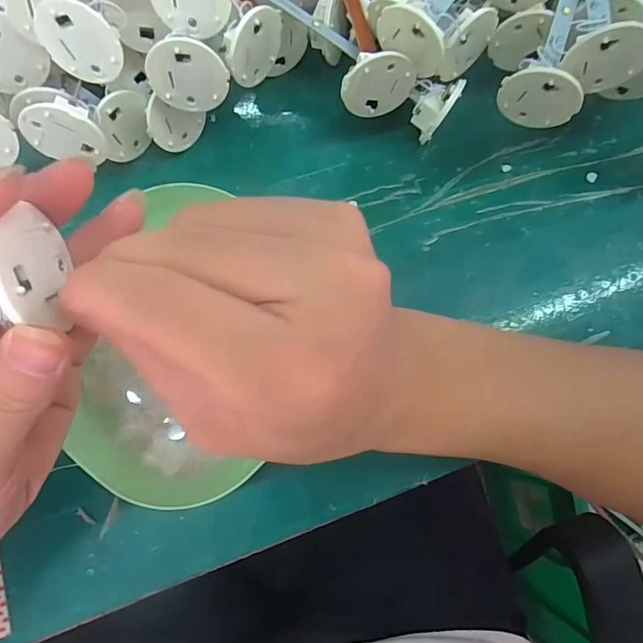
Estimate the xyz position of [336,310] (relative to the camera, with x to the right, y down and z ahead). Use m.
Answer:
(0.004, -0.003, 0.103)

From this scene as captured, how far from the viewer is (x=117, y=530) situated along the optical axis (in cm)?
21.6

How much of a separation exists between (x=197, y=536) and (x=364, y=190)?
0.691ft

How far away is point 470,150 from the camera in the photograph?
275 mm

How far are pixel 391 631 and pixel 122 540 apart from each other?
0.28 m

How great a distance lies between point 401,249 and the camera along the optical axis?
0.26 meters

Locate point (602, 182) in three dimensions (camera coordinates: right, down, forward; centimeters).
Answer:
(17.5, -8.7, 27.3)

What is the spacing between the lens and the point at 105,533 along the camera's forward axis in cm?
21.5

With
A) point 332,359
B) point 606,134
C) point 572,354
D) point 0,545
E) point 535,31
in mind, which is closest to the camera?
point 332,359

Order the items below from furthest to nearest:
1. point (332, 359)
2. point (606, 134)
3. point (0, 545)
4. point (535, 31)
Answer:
point (606, 134) → point (535, 31) → point (0, 545) → point (332, 359)

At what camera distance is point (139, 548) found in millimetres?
214

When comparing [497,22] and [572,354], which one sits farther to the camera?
[497,22]

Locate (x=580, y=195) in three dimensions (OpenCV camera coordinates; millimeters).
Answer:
(160, -78, 270)

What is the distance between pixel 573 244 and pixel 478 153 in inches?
3.16

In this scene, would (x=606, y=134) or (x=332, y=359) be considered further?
(x=606, y=134)

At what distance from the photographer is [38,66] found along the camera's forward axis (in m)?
0.23

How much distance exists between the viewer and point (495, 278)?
0.833 ft

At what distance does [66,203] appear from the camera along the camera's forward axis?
13.1 centimetres

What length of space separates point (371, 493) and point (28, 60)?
0.942 feet

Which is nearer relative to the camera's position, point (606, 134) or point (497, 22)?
point (497, 22)

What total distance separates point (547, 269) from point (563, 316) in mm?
29

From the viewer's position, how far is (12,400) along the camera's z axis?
0.12 meters

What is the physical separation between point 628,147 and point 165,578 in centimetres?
36.6
